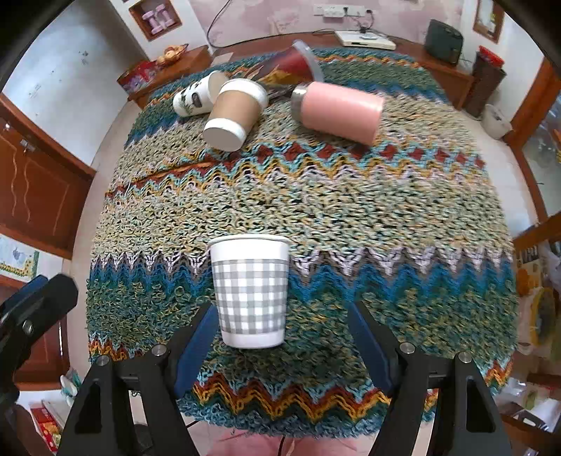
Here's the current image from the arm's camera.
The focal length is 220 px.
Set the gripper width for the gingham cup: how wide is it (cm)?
6 cm

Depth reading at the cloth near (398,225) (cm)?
20 cm

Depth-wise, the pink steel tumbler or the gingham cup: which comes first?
The gingham cup

